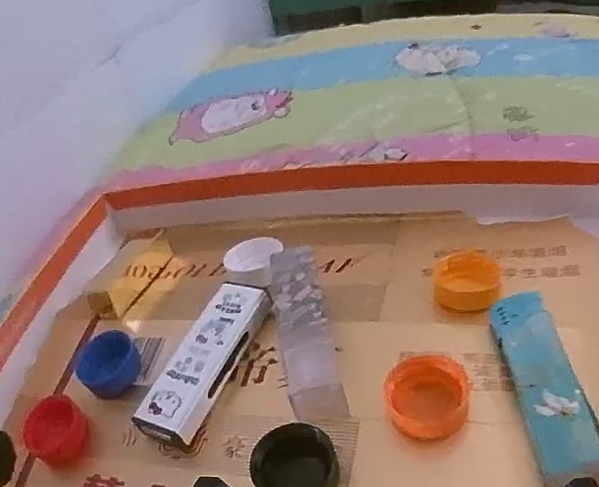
Q: I want to know how far the spot at pixel (144, 133) is from the spot at pixel (210, 186). [cm] Digits only.
A: 24.1
Q: What's the straight distance from the spot at pixel (438, 226) over to the spot at pixel (98, 17)? [cm] Digits only.
A: 40.2
Q: Determine the distance from the spot at pixel (218, 63) to the spot at pixel (26, 334). [cm] Digits only.
A: 49.0
Q: Is the distance from the camera to the spot at pixel (210, 186) smaller than the distance from the camera to the spot at pixel (218, 63)? Reply YES or NO.
A: YES
Q: Of the spot at pixel (98, 17) and the spot at pixel (438, 226), which is a longer way from the camera?
A: spot at pixel (98, 17)
Q: Of the spot at pixel (26, 334) and the spot at pixel (22, 264), which is a longer way from the camera?
A: spot at pixel (22, 264)
Q: How far into the scene is the spot at pixel (144, 133), counting from the camera? [cm] Digits only.
A: 52.5
